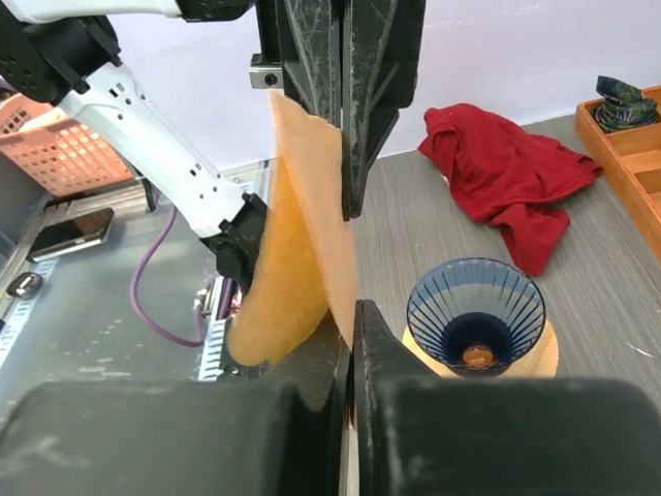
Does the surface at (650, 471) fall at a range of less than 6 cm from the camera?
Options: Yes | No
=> Yes
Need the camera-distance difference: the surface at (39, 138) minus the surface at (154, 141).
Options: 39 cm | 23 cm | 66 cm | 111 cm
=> 39 cm
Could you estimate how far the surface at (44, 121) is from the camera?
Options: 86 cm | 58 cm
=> 86 cm
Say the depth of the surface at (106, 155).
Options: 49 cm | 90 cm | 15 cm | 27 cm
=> 90 cm
